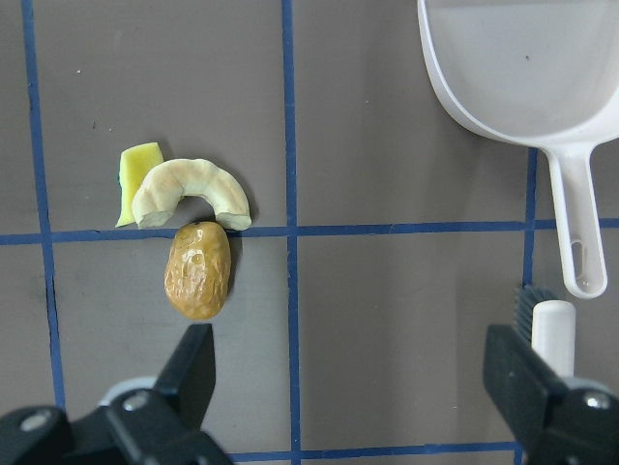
**Measure the small yellow wedge near 135,170 to the point at 453,83, straight line. A rough figure will do. Write numbers in words. It may not be in the frame, in which case answer "N/A".**
Thirty-two centimetres

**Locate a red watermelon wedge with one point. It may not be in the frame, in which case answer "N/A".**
N/A

**Distance between the pale crescent peel near 193,183 and the point at 253,241 please
A rough figure will do. Write numbers in words. It may not be in the frame, in which case answer "N/A".**
Eight centimetres

